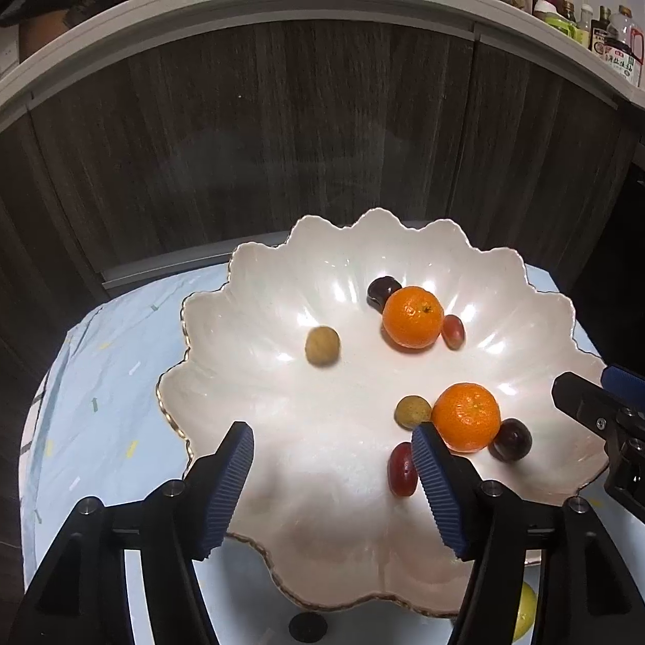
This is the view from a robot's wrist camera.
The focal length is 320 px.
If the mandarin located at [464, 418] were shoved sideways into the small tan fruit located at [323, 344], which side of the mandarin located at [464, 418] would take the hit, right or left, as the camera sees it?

left

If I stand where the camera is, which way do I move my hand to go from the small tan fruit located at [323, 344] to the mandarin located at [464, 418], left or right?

right

